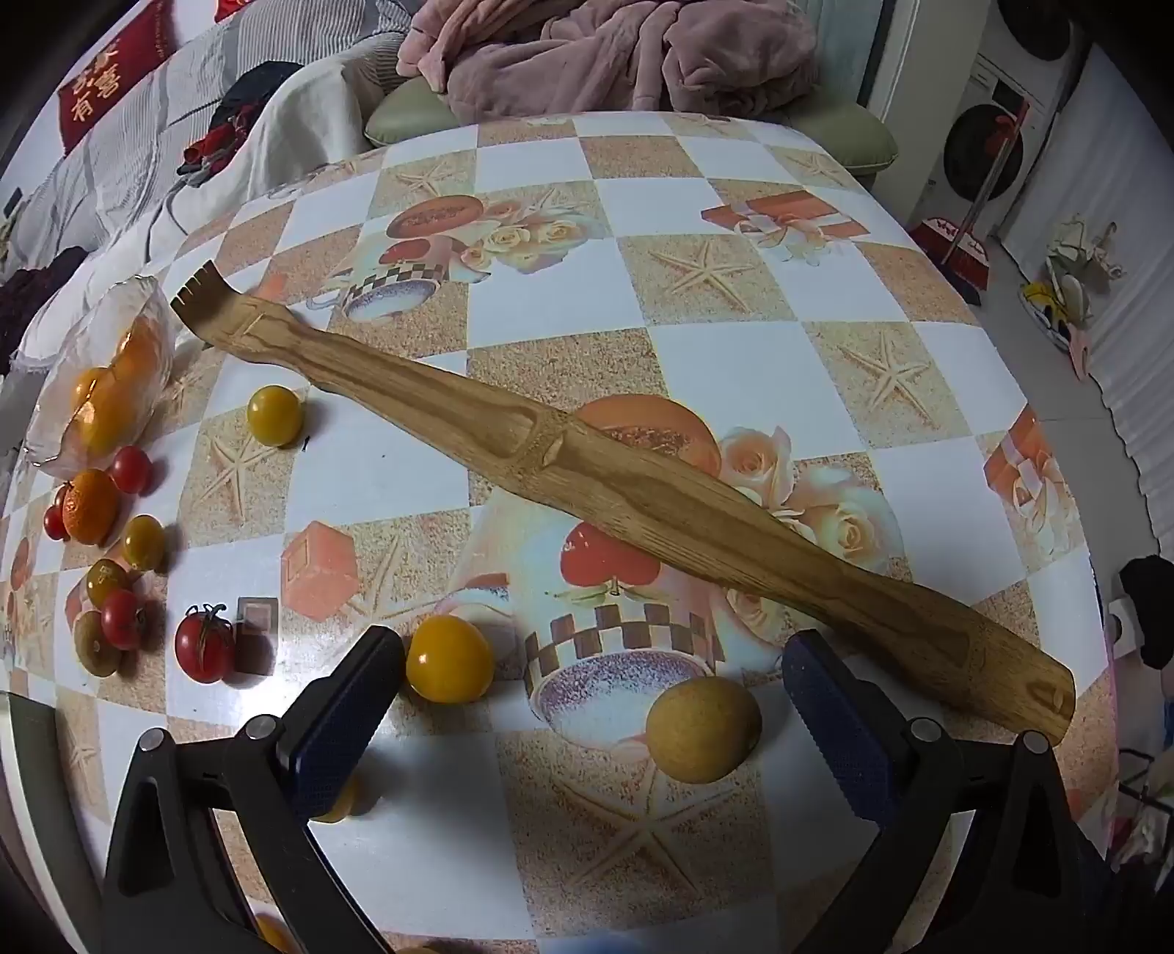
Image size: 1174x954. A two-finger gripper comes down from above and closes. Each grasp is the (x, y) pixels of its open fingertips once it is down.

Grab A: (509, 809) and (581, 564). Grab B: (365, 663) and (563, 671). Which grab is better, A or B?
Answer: B

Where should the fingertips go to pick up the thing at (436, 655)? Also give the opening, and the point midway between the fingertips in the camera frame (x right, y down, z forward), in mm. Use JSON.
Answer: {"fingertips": [[442, 743], [476, 580]], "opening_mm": 44, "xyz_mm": [-34, 41, 106]}

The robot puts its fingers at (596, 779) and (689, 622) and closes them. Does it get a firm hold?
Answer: No

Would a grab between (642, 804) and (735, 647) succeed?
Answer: Yes

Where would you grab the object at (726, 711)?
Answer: [[659, 816], [729, 638]]

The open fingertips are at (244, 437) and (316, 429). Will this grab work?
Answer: Yes

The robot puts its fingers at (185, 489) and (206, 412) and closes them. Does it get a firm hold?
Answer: No

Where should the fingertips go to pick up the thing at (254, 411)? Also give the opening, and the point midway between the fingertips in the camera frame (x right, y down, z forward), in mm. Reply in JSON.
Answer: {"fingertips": [[268, 470], [293, 384]], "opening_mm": 38, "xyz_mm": [-114, -28, 136]}

